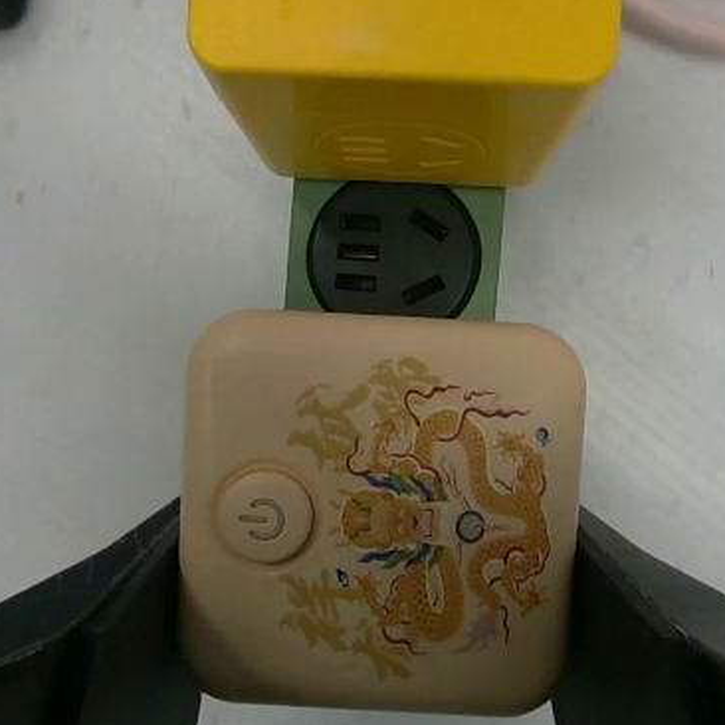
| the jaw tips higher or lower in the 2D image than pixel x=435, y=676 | higher |
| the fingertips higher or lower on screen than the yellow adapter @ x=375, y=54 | lower |
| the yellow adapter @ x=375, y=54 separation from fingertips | 80 millimetres |
